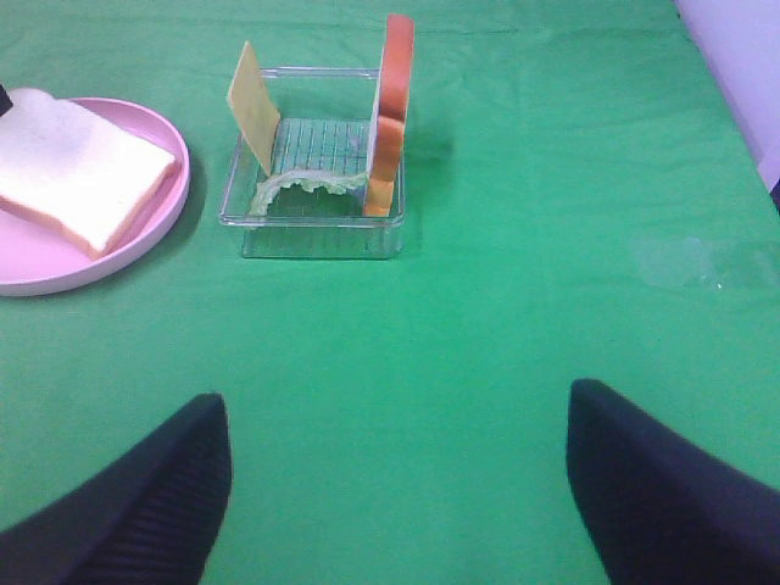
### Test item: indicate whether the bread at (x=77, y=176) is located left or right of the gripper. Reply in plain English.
Aligning the TCP with the bread at (x=77, y=176) requires a shift to the left.

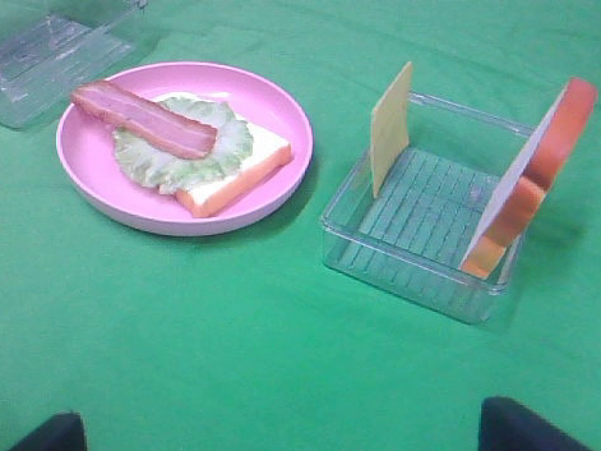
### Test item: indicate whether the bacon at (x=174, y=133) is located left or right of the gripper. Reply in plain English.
Aligning the TCP with the bacon at (x=174, y=133) requires a shift to the left.

